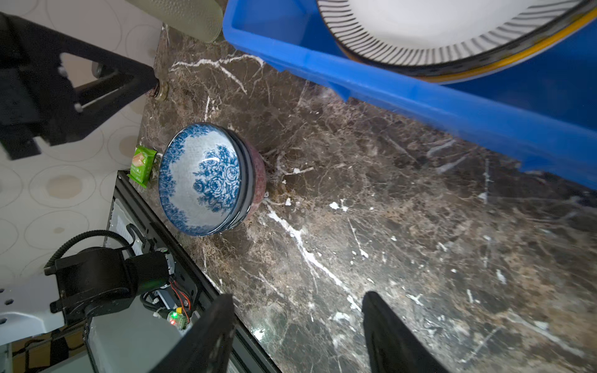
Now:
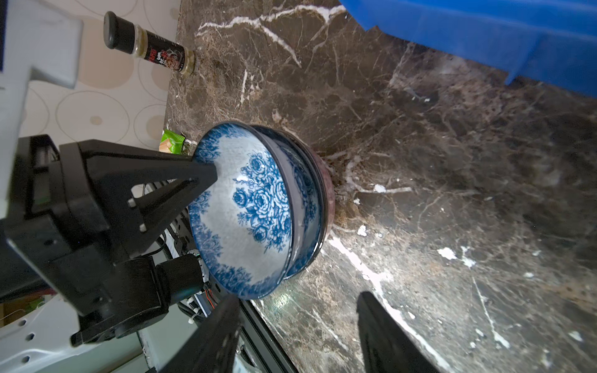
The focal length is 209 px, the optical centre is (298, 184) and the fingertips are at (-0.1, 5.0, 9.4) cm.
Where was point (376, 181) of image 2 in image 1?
[294, 166]
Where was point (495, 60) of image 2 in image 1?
[338, 89]
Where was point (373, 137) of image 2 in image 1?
[291, 137]
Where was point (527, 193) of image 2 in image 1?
[365, 161]
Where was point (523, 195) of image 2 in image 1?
[364, 163]
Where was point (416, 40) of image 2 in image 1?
[308, 78]
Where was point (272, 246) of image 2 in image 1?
[226, 211]
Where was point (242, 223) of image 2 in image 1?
[202, 203]
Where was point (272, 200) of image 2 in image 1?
[224, 182]
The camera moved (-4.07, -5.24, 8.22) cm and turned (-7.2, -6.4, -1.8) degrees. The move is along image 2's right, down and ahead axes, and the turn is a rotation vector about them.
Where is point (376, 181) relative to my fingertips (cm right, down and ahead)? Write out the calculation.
Same point in image 1: (294, 166)
Lens distortion: small
With the camera's turn undone = (294, 166) rotated by (7.2, 6.4, 1.8) degrees = (319, 139)
Parallax in x = 319 - 376 = -57 px
Pixels from centre = 319 - 298 = 21 px
Depth = (focal length * move right - pixels from centre * move ahead) / parallax = (209 * (-4.07) - 21 * 8.22) / (-57) = (-850.63 - 172.62) / (-57) = -1023.25 / (-57) = 18.0 cm
Right of the camera = (x - centre x) * depth / focal length = (376 - 298) * 18.0 / 209 = 6.7 cm
Down from the camera = (y - centre y) * depth / focal length = (181 - 184) * 18.0 / 209 = -0.3 cm
Offset = (right, down, depth) - fingertips = (6.7, -0.3, 18.0) - (-0.1, 5.0, 9.4) = (6.8, -5.3, 8.6) cm
Between the fingers? no
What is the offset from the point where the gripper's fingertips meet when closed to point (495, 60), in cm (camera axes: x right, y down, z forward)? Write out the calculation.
Same point in image 1: (338, 89)
Lens distortion: small
With the camera's turn undone = (338, 89) rotated by (7.2, 6.4, 1.8) degrees = (370, 53)
Parallax in x = 370 - 495 = -125 px
Pixels from centre = 370 - 298 = 72 px
Depth = (focal length * move right - pixels from centre * move ahead) / parallax = (209 * (-4.07) - 72 * 8.22) / (-125) = (-850.63 - 591.84) / (-125) = -1442.47 / (-125) = 11.5 cm
Right of the camera ≈ 10.9 cm
Down from the camera ≈ -6.4 cm
Offset = (right, down, depth) - fingertips = (10.9, -6.4, 11.5) - (-0.1, 5.0, 9.4) = (11.0, -11.4, 2.1) cm
Between the fingers? no
